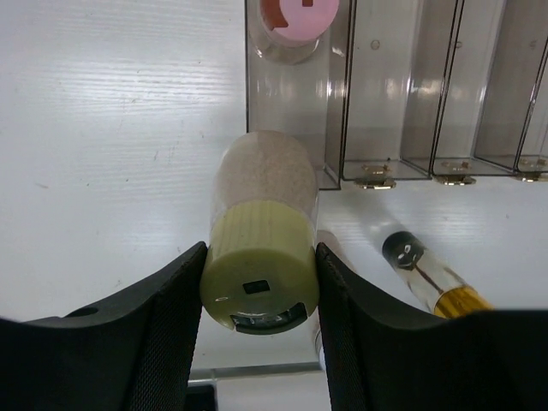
Q1. Depth estimate for point (512, 22), please.
A1. About 0.311 m

Q2. Which one's nearer, the yellow-green jar at (261, 206) or the bin at (385, 103)?
A2. The yellow-green jar

Q3. What is the distance between the camera and point (522, 196)?
A3. About 0.376 m

